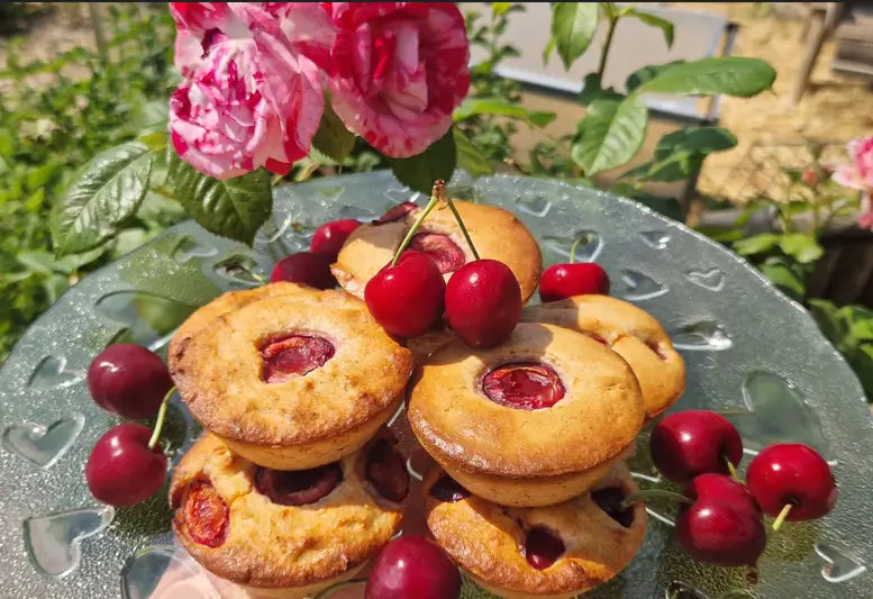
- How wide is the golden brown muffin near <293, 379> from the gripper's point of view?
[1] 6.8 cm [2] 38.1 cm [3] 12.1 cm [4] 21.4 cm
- 1
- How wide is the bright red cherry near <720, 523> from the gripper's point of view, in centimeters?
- 2.4 cm
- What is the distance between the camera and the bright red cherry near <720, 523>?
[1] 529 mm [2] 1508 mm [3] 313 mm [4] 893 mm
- 3
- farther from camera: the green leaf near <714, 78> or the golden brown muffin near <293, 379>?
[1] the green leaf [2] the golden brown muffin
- 1
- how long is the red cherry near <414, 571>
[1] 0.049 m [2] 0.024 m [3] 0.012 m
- 2
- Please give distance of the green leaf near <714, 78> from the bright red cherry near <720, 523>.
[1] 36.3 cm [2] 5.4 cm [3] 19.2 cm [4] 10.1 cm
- 3
